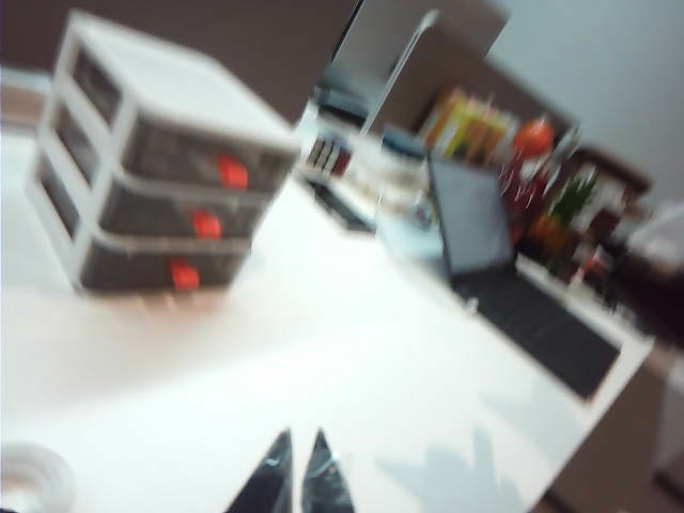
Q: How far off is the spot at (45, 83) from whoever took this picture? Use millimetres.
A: 626 mm
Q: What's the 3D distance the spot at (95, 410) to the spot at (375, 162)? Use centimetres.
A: 70 cm
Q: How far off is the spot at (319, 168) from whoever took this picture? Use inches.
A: 36 in
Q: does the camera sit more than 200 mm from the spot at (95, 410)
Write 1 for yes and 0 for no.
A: 1
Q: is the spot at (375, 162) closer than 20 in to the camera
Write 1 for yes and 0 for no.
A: 0
